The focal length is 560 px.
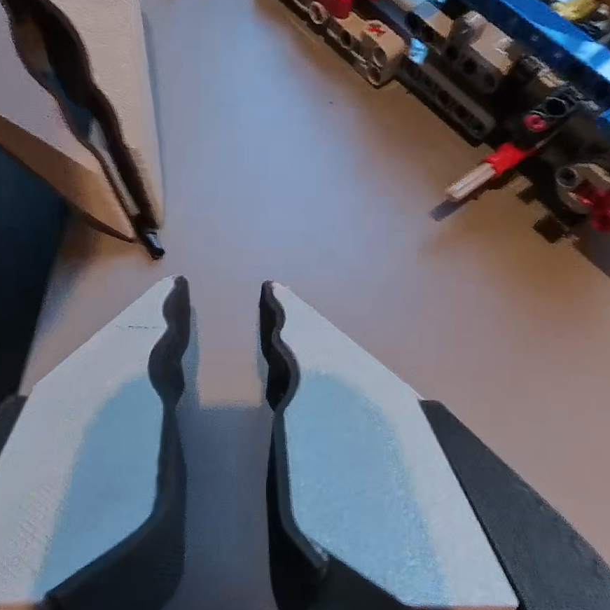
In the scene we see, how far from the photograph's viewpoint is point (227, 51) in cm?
21.6

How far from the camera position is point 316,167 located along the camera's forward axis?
0.650 ft

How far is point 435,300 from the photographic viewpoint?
0.594 feet

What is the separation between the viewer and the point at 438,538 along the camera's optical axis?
0.073m

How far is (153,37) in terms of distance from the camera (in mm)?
217

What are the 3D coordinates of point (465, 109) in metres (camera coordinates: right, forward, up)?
(0.051, 0.203, 0.063)

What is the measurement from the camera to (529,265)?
18.9cm

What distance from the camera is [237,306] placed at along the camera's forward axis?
0.174 meters

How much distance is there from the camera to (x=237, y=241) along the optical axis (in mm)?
183

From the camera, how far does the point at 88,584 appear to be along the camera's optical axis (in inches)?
2.38

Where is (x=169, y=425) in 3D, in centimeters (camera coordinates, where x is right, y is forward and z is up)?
(-2.2, 8.7, -2.0)
